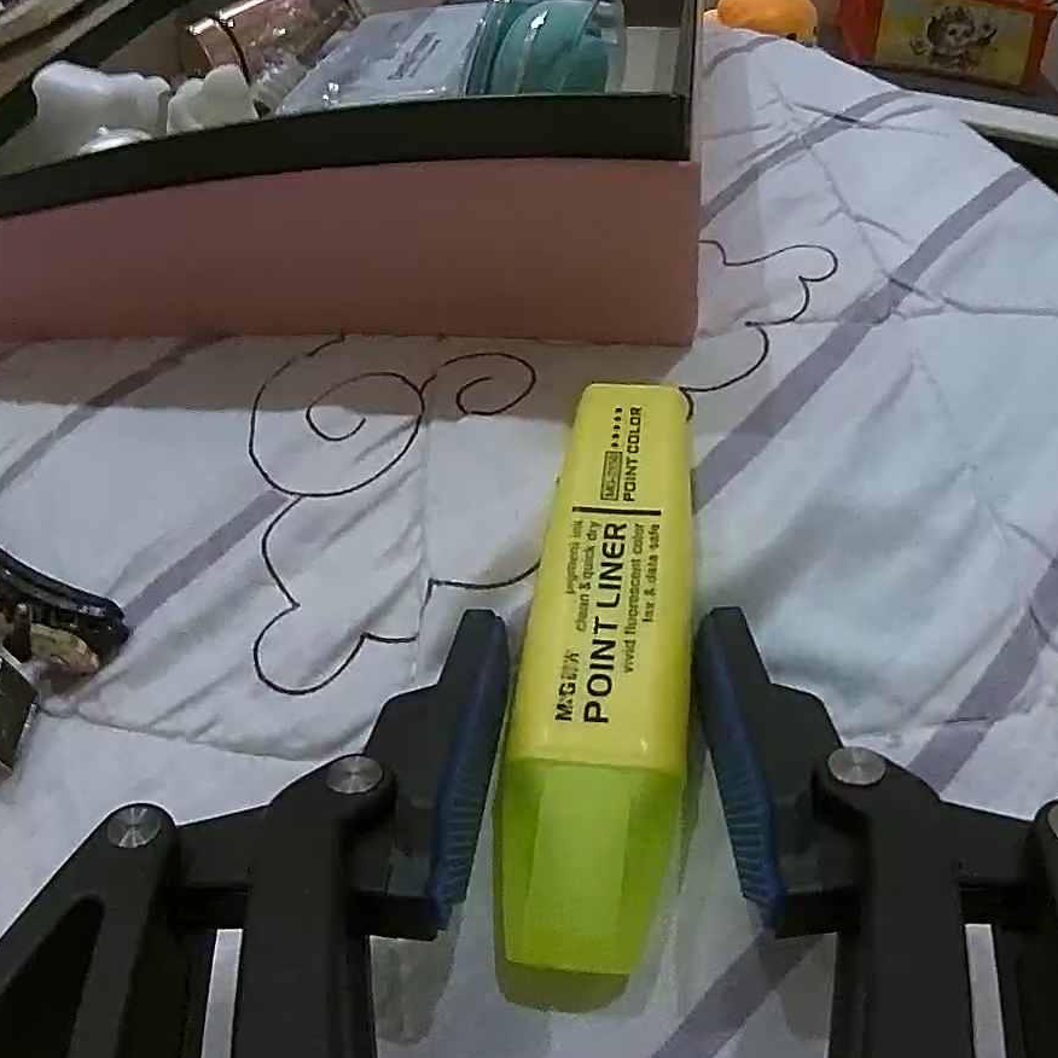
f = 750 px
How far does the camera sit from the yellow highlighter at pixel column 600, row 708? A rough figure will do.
10 cm.
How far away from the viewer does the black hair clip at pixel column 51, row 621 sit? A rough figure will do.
12 cm.
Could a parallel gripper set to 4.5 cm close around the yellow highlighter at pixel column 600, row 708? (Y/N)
Y.
